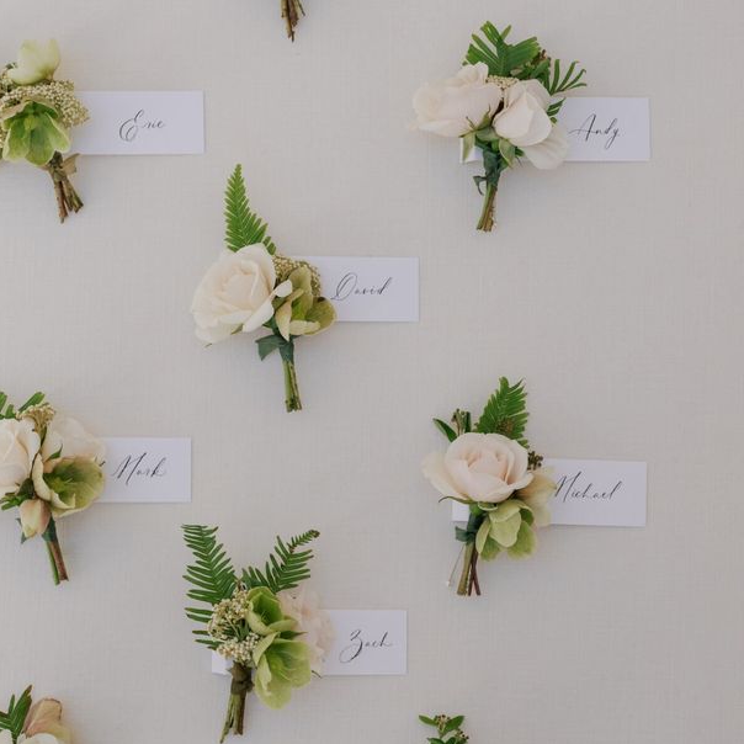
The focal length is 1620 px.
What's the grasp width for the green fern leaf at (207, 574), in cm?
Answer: ~2.3 cm
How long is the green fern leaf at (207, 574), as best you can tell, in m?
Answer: ~0.055 m
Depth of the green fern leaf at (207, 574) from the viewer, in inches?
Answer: ~29.0 in
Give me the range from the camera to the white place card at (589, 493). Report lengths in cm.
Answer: ~76.8 cm
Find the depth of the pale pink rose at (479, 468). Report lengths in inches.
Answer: ~28.7 in
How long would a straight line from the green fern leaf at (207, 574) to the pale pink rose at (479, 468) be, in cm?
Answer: ~13.3 cm
